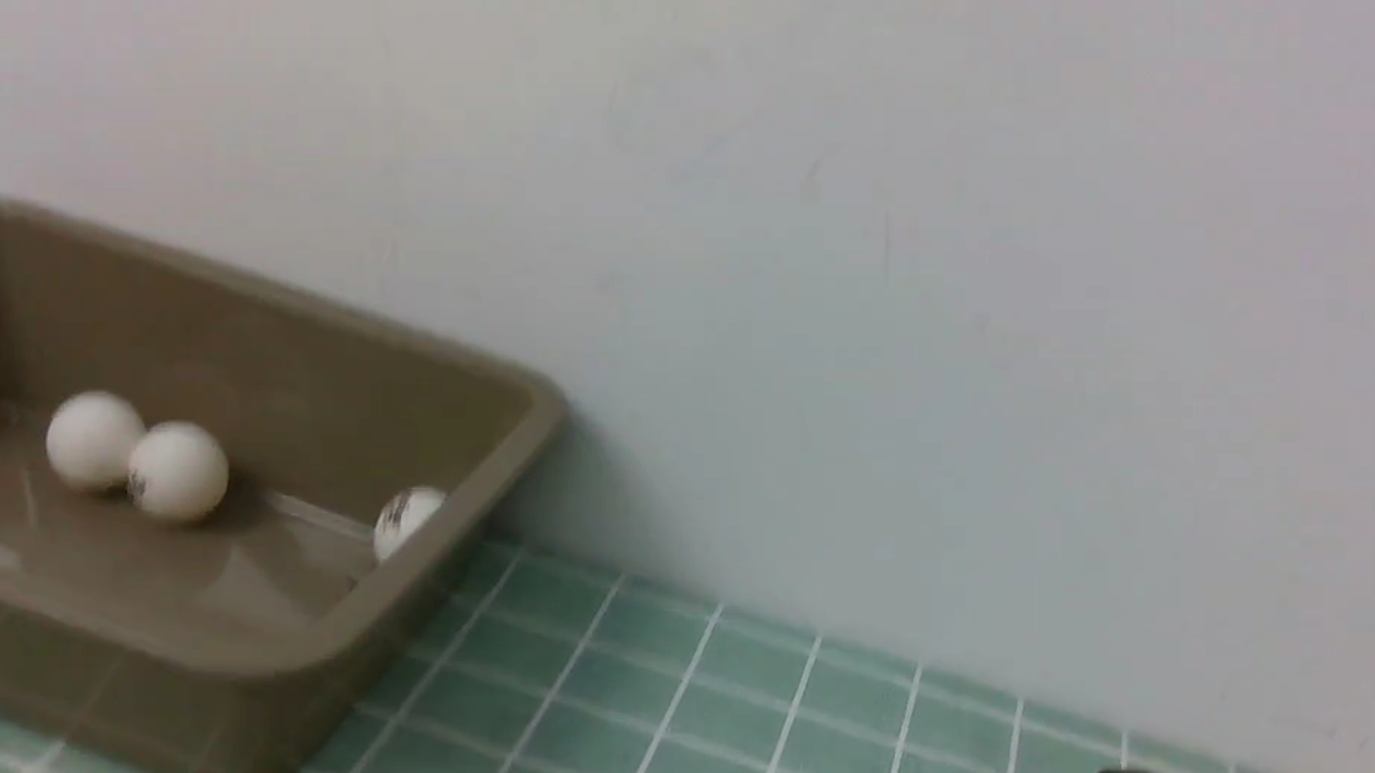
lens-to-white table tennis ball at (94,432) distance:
0.583 m.
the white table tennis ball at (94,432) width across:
0.035 m.
